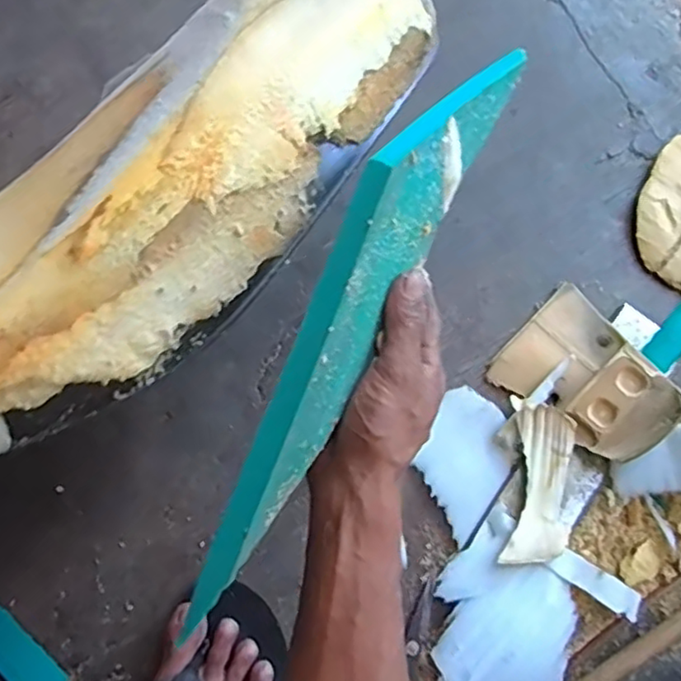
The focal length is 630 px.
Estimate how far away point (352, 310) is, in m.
0.353
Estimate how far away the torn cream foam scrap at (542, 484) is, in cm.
58.3
